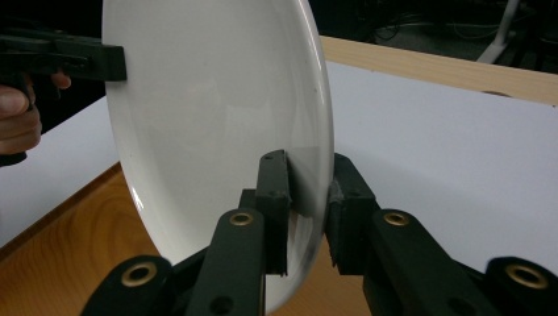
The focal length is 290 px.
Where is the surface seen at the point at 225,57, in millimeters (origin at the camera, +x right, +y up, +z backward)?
(-24, 46, -131)

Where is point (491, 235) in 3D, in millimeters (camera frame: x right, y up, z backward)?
(165, -60, -220)

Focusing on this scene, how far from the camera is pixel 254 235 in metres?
0.063

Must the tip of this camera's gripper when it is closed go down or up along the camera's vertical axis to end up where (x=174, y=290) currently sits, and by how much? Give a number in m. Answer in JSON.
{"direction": "down", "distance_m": 0.021}

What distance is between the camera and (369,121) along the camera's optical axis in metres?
0.337

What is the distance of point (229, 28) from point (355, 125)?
0.245 meters

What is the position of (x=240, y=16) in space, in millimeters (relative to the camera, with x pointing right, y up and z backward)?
(-15, 54, -110)

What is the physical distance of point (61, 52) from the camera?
0.188 meters

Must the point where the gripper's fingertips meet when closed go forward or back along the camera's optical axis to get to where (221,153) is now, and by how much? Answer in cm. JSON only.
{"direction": "forward", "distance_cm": 4.6}

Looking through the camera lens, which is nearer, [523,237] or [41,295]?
[523,237]

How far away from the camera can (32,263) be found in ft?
0.990

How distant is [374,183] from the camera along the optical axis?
0.276 meters

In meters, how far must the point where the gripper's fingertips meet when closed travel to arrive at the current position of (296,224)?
0.025

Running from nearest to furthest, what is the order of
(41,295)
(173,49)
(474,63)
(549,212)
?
(173,49) → (549,212) → (41,295) → (474,63)

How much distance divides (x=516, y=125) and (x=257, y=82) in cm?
30.2

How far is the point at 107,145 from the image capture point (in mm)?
428

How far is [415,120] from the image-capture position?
1.057 ft

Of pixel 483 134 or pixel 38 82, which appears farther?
pixel 483 134

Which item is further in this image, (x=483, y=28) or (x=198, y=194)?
(x=483, y=28)

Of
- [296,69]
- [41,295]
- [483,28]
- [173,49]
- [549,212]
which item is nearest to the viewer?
[296,69]

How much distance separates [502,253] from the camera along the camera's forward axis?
0.210 m

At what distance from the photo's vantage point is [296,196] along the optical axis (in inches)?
3.65

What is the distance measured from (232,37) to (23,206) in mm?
425

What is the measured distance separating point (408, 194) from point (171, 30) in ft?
0.757

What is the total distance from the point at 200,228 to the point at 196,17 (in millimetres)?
123

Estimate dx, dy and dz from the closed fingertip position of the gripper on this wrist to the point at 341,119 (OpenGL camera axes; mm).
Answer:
(69, 54, -239)

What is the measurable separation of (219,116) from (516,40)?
185.2 centimetres
